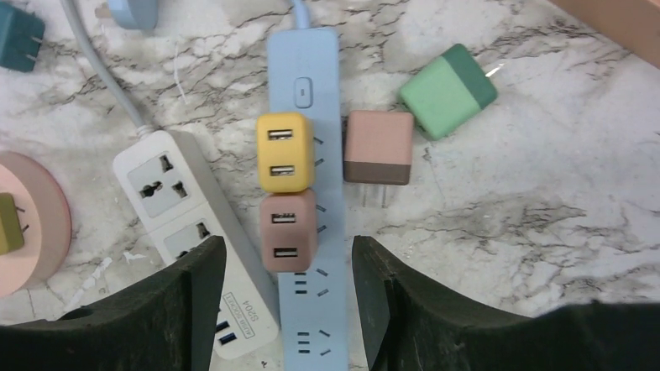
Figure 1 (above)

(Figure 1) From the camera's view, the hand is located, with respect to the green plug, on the left.
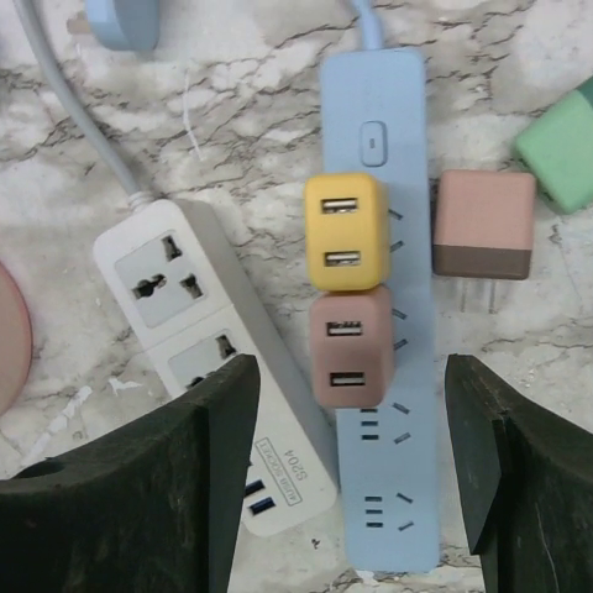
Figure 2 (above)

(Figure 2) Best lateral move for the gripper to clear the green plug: left.
